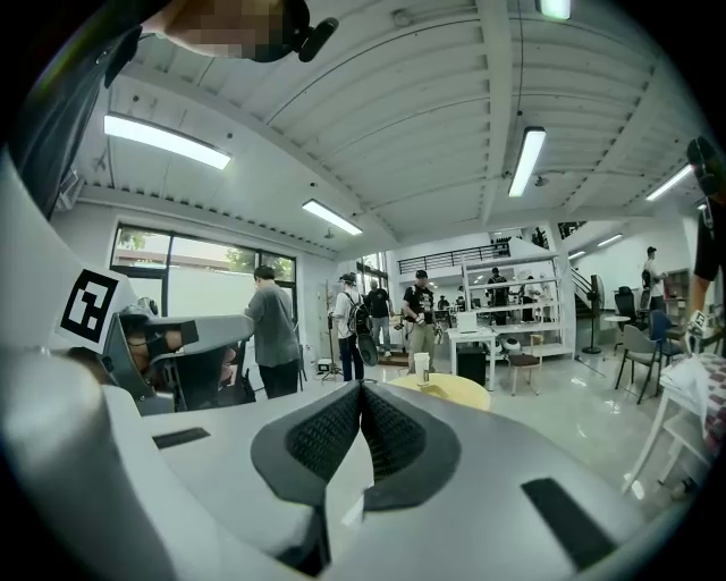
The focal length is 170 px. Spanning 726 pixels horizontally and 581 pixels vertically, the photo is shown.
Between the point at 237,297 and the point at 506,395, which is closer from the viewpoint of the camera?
the point at 506,395

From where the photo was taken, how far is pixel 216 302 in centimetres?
248.7

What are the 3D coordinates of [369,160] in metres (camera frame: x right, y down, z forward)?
(0.072, -1.597, 1.721)

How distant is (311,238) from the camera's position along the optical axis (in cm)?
377.1

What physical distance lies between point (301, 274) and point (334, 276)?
1.139m

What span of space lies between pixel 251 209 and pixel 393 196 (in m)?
2.302

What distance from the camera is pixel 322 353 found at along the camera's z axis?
3663 mm

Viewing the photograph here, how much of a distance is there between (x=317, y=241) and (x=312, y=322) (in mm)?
1944

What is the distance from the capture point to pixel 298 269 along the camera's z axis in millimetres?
3869

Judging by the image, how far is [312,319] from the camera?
3.884 metres

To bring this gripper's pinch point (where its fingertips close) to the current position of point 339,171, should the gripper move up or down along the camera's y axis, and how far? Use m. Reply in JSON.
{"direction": "up", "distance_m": 1.614}

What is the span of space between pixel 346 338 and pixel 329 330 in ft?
2.036

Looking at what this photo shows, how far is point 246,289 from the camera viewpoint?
2.999m

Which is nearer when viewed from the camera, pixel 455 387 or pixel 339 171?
pixel 455 387

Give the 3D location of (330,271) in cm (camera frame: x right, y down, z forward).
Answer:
(-90.7, -63.5, 466.8)

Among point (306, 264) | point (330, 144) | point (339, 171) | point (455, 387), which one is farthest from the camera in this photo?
point (306, 264)

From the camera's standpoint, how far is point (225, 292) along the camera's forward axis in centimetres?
264.3

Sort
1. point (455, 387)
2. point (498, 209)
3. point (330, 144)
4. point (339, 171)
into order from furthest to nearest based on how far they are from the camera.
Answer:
1. point (498, 209)
2. point (339, 171)
3. point (330, 144)
4. point (455, 387)

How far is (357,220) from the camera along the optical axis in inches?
123.09

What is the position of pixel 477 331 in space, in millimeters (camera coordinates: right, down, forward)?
(1575, 517, 2076)

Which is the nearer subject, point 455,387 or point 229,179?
point 455,387

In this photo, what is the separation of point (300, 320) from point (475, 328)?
11.406 feet

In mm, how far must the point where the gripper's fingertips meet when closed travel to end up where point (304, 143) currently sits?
2159

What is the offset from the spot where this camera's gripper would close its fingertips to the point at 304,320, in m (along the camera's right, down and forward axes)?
(-1.320, 0.537, 3.610)

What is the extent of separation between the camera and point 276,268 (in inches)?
140.20

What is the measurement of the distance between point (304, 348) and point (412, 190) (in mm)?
3474

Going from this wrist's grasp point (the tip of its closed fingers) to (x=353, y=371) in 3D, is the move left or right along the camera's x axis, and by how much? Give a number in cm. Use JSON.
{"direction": "left", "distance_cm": 13.9}
